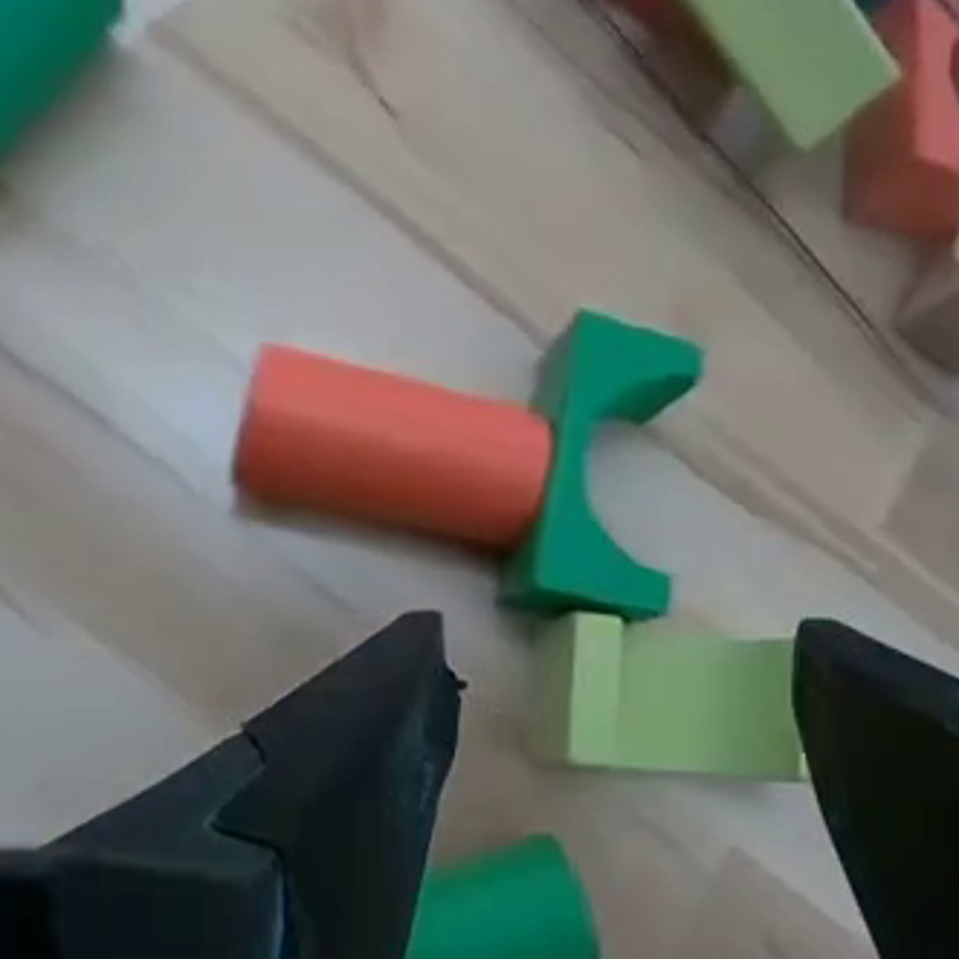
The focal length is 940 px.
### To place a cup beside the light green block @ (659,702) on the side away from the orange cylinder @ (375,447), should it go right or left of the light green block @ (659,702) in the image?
right

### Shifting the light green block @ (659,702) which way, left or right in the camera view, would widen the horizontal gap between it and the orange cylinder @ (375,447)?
right

